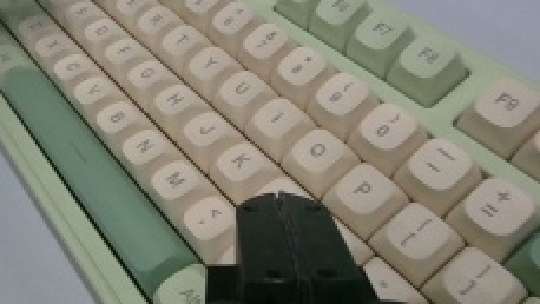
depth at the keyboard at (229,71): 18 cm
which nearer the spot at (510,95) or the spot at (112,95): the spot at (510,95)
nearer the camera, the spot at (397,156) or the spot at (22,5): the spot at (397,156)
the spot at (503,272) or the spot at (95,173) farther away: the spot at (95,173)
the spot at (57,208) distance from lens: 17 cm
